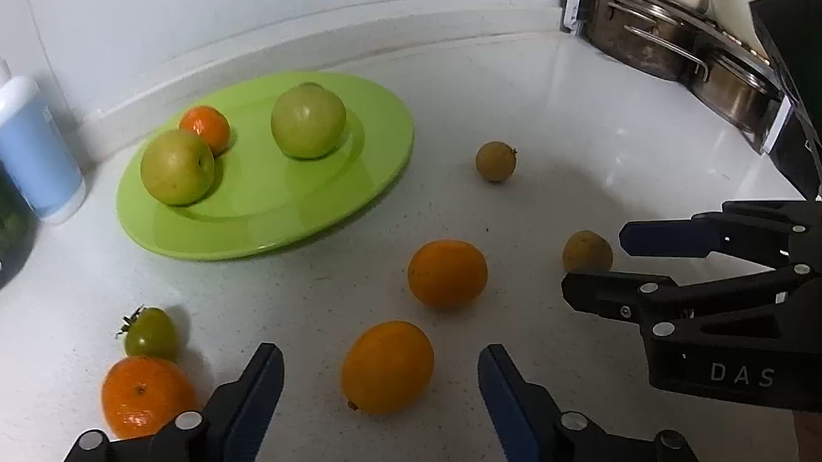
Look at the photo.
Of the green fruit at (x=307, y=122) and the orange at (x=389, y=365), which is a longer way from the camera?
The green fruit.
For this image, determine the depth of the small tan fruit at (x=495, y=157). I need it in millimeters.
Around 211 millimeters.
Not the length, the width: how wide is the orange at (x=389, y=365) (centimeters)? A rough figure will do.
Around 3 centimeters.
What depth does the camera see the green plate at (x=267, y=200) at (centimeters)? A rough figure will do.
Around 22 centimeters.
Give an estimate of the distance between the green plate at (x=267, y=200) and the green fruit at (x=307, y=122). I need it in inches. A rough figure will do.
Around 2 inches.
